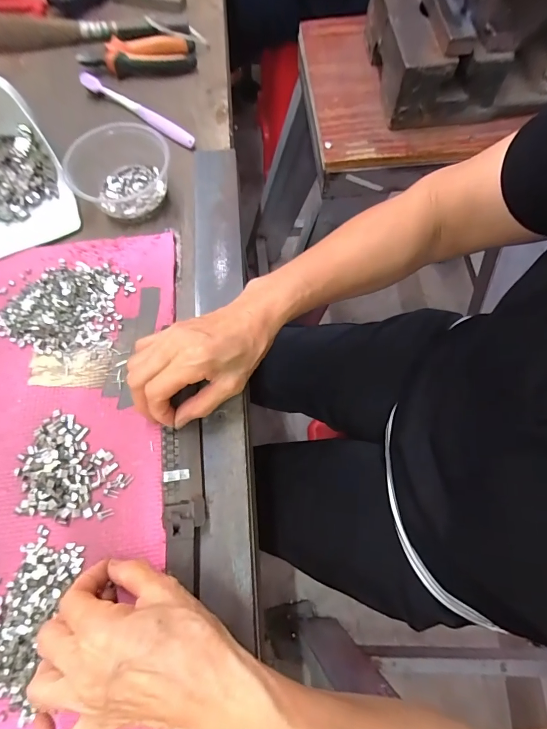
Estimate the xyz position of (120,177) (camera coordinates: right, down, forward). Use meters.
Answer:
(-0.173, -0.212, 0.428)

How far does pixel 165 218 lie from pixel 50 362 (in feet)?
0.66

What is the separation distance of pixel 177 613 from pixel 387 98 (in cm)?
60.6

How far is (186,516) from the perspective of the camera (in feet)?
0.98

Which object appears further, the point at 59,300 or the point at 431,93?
the point at 431,93

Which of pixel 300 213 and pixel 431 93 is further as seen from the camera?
pixel 300 213

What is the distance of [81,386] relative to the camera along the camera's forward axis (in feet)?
1.14

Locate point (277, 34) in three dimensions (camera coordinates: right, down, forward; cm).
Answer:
(1.2, -92.6, 106.1)

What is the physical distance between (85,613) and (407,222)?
1.239ft

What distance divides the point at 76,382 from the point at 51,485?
9.2cm

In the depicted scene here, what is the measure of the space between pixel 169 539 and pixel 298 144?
30.74 inches

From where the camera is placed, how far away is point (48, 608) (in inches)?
10.91

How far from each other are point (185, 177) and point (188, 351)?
27.6 cm

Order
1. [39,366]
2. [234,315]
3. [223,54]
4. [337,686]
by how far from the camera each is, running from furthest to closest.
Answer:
1. [337,686]
2. [223,54]
3. [39,366]
4. [234,315]

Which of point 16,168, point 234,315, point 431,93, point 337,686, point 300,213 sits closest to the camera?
point 234,315

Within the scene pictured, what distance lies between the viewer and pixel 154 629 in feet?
0.73

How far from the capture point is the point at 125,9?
22.43 inches

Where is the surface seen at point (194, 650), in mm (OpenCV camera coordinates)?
(-46, 166, 219)

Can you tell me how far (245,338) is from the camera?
29.5cm

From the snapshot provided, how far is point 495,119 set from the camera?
0.51 meters

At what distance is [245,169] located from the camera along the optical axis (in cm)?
132.8

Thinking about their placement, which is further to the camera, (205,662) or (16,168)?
(16,168)

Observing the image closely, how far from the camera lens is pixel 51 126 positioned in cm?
48.2
